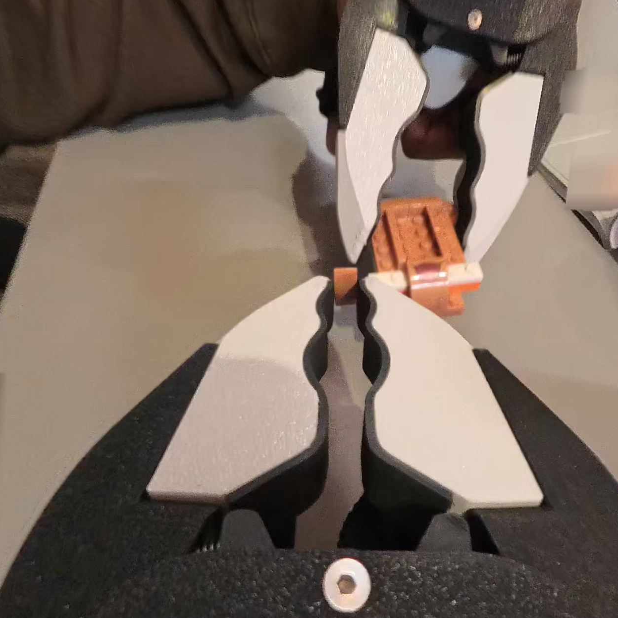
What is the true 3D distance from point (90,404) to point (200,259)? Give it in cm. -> 9
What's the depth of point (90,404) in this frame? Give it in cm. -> 20
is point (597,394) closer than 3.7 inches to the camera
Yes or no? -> no
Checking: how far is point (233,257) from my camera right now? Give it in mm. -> 243
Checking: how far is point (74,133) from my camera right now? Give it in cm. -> 28
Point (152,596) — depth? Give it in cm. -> 5
